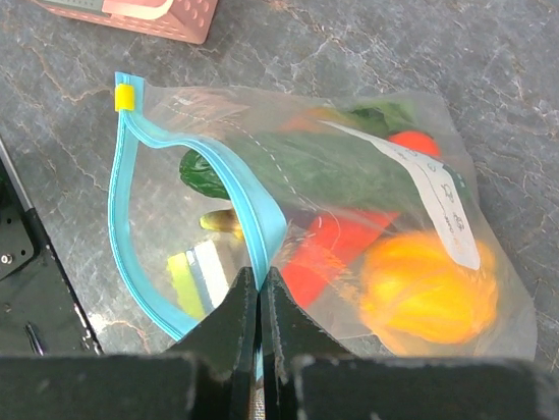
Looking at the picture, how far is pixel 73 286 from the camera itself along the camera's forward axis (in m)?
0.451

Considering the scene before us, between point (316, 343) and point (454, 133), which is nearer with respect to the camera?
point (316, 343)

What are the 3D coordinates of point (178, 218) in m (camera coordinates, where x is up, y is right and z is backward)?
(-0.009, -0.098, -0.425)

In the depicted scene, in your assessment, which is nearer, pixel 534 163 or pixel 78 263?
pixel 534 163

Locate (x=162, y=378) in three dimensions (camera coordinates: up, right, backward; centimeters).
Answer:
(-1.3, -0.9, -3.2)

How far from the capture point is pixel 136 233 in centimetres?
43.5

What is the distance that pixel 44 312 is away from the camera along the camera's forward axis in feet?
1.494

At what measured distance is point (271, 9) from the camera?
416 mm

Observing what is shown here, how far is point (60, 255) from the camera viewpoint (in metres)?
0.458

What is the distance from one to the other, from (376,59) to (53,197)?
0.356m

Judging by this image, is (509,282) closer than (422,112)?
Yes

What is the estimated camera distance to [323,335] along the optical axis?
0.286ft

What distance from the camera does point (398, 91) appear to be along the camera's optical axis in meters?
0.379

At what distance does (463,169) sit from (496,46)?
0.103 meters

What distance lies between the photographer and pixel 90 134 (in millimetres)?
459

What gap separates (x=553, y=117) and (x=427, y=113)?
9.3cm

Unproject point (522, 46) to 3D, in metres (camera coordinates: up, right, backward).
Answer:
(0.129, 0.192, -0.357)

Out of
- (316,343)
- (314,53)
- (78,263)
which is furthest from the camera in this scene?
(78,263)

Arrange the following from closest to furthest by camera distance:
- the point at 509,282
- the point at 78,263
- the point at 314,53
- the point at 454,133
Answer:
the point at 509,282 → the point at 454,133 → the point at 314,53 → the point at 78,263

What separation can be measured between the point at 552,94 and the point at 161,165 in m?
0.343

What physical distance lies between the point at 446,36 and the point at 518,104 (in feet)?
0.266

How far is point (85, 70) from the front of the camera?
467mm

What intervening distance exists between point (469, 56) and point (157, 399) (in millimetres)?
399
